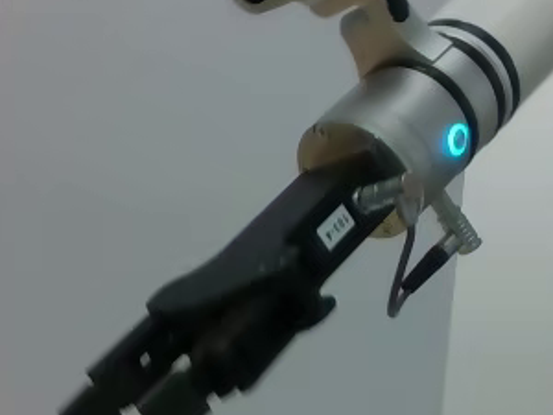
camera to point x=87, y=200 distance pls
897 mm.
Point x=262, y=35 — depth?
915 mm.
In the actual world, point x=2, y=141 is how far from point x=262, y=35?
224 mm.
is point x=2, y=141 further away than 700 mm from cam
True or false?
True.
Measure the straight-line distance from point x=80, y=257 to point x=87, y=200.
46 mm.
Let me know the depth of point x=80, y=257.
893 mm.
